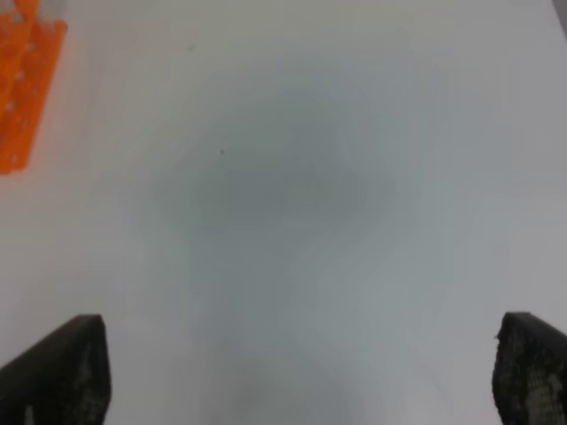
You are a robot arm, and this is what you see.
Q1. I want to know how far pixel [485, 320] is from the camera. Answer in inches. Tell me briefly.
A1. The z-distance from the camera to pixel [485, 320] is 14.3 inches.

Q2. For this image, determine the depth of pixel [378, 353]. Answer in inches. Tell me briefly.
A2. The camera is separated from pixel [378, 353] by 13.9 inches.

Q3. Length of the straight line joining pixel [485, 320] and pixel [465, 154] in inches? Tell me briefly.
A3. distance from pixel [485, 320] to pixel [465, 154] is roughly 5.3 inches

Q4. What depth does the camera see pixel [142, 211] at in inches? Tell me briefly.
A4. The camera depth at pixel [142, 211] is 16.0 inches.

Q5. Judging from the image, how far is pixel [190, 342] from pixel [527, 112] in inches? Use a full sentence.
A5. The real-world distance between pixel [190, 342] and pixel [527, 112] is approximately 12.7 inches.

Q6. For pixel [527, 112] and pixel [547, 291], how much farther from the camera is the first in inches? Use a full sentence.
A6. Seen from the camera, pixel [527, 112] lies further off than pixel [547, 291] by about 2.8 inches.

